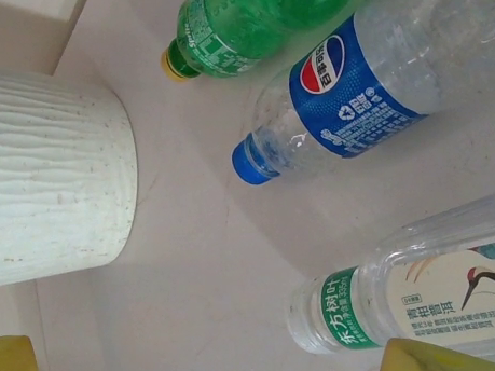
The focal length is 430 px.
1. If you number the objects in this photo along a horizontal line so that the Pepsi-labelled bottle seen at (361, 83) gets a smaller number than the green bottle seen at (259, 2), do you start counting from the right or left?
right
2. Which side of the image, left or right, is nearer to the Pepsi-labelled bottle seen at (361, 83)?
right
